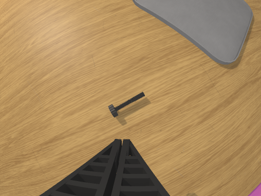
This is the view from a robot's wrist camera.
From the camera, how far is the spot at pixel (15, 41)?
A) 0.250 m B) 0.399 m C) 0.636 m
A

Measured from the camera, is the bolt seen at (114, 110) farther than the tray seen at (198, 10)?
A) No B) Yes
A

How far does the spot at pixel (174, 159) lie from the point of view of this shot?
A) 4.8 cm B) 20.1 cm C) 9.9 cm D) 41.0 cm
B

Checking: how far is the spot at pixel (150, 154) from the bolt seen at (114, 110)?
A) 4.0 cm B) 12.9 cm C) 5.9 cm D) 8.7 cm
D

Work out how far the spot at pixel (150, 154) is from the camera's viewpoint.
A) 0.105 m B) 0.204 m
B

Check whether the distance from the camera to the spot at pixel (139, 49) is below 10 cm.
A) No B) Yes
A

